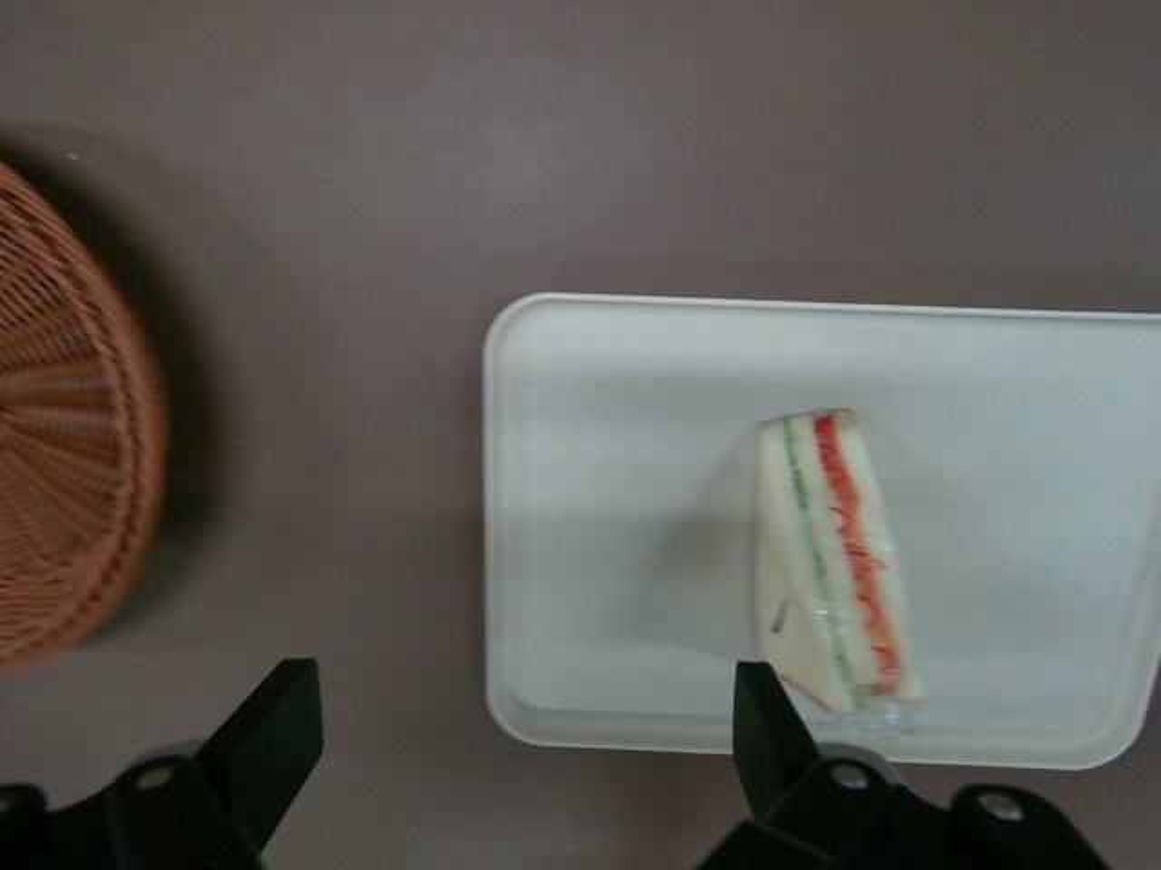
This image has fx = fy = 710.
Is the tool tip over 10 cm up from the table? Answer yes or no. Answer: Yes
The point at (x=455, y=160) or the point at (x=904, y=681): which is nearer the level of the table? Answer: The one that's lower is the point at (x=455, y=160).
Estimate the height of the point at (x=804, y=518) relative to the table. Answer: The point at (x=804, y=518) is 4.5 cm above the table.
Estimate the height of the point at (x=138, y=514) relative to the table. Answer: Relative to the table, the height of the point at (x=138, y=514) is 6.0 cm.
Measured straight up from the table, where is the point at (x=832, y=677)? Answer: Measured up from the table, the point at (x=832, y=677) is at 9.8 cm.
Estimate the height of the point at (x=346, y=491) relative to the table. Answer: The point at (x=346, y=491) is 0.0 cm above the table.
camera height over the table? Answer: The camera is 36.7 cm above the table.
